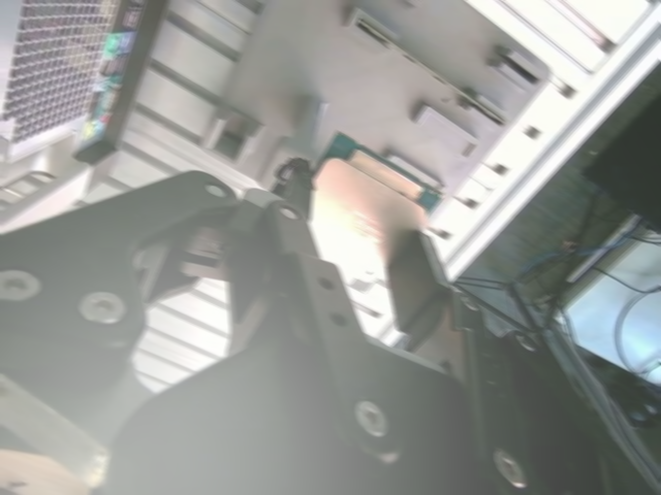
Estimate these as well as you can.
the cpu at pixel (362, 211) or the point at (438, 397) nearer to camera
the point at (438, 397)
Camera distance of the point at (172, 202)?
3.8 inches
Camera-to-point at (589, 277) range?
50.2 inches
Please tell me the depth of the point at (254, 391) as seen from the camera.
2.7 inches
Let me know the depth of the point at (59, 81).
9.6 inches
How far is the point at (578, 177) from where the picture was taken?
48.8 inches
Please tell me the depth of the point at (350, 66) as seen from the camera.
12.6 inches
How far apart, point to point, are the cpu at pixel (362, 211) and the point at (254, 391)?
3.7 inches
